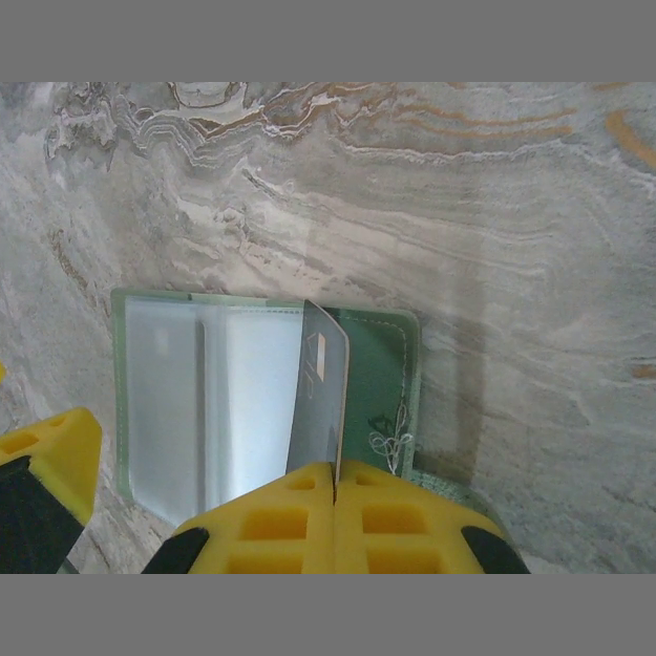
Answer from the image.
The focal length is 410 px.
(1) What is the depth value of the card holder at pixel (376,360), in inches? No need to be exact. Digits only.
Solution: 4
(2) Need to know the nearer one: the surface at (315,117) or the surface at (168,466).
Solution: surface at (315,117)
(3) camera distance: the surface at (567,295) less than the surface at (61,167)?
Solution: Yes
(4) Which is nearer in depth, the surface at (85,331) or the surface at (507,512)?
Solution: surface at (507,512)
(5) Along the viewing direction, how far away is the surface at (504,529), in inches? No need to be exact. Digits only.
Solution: 4
